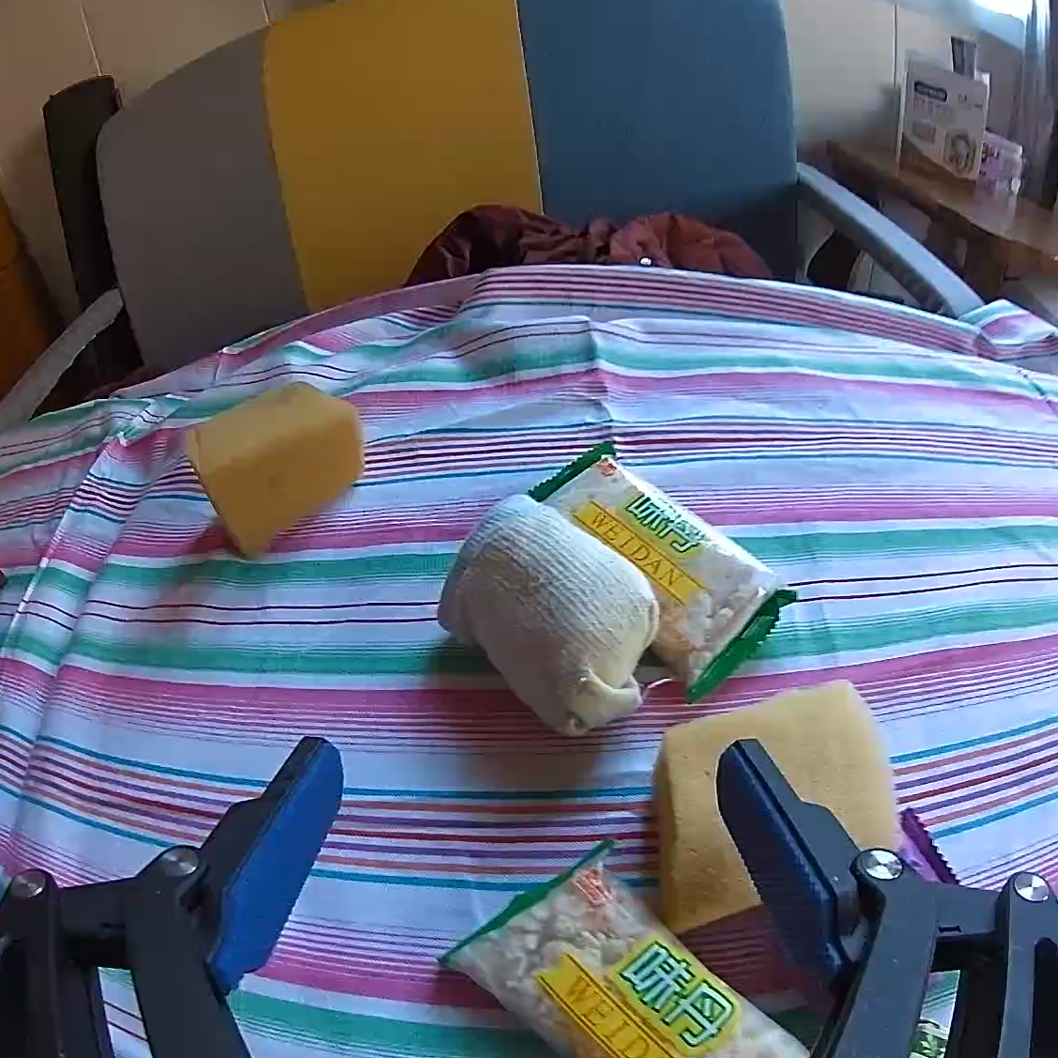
What's the z-distance of the white cloth located at (555, 605) from the camera? Answer in a sentence.
=> From the viewpoint of this photo, the white cloth located at (555, 605) is 172 millimeters away.
How long is it, the white cloth located at (555, 605)? Answer in a sentence.
=> Based on the photo, the length of the white cloth located at (555, 605) is estimated at 76 millimeters.
Please work out how wide the white cloth located at (555, 605) is. Answer in a sentence.
=> To grasp the white cloth located at (555, 605), the gripper must open about 53 millimeters.
From where this photo was taken, how far away is the yellow sponge located at (278, 456)? Answer in a sentence.
=> The camera is separated from the yellow sponge located at (278, 456) by 230 millimeters.
